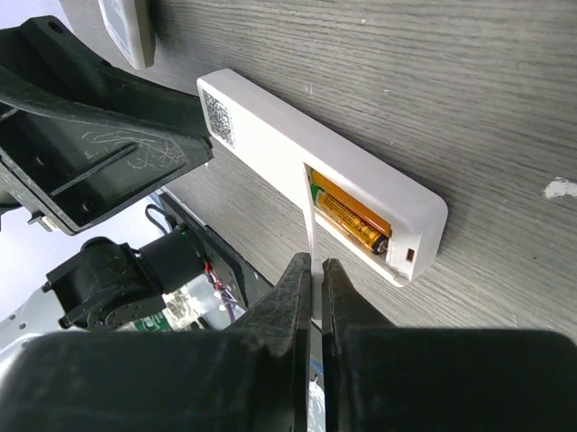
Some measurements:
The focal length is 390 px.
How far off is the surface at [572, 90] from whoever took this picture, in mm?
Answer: 83
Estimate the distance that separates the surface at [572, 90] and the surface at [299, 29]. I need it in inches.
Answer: 4.0
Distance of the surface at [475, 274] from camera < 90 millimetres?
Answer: Nope.
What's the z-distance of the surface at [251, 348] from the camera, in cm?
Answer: 3.6
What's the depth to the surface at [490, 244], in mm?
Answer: 124
